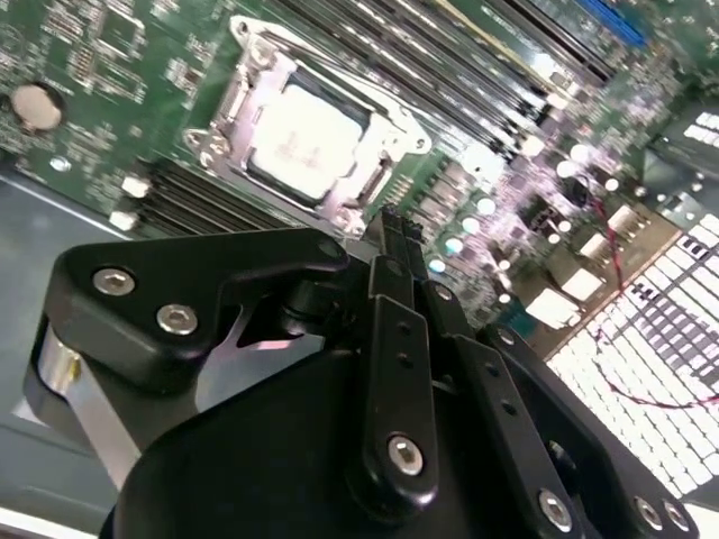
When you look at this picture and think about how far things are from the camera, which would you say is nearer, the point at (647, 455) or the point at (291, 386)?
Options: the point at (647, 455) | the point at (291, 386)
-> the point at (291, 386)
Distance of the point at (282, 436) from the lens?
Options: 7 centimeters | 21 centimeters | 14 centimeters | 10 centimeters
-> 7 centimeters
What is the true 3D distance from the point at (647, 455) to the point at (211, 152)?
Options: 23 centimeters | 40 centimeters
-> 23 centimeters
Which of the point at (531, 35) and the point at (87, 155) is at the front, depth-wise?
Options: the point at (531, 35) | the point at (87, 155)
-> the point at (531, 35)
For the log: distance between the point at (291, 386) and the point at (531, 35)?
Options: 19 centimeters | 12 centimeters
-> 19 centimeters
depth of the point at (211, 152)
Options: 7 centimeters | 4 centimeters | 21 centimeters | 12 centimeters
-> 21 centimeters
Tell me the distance from the viewpoint to the point at (284, 100).
Options: 20 centimeters | 70 centimeters | 11 centimeters | 37 centimeters
-> 20 centimeters
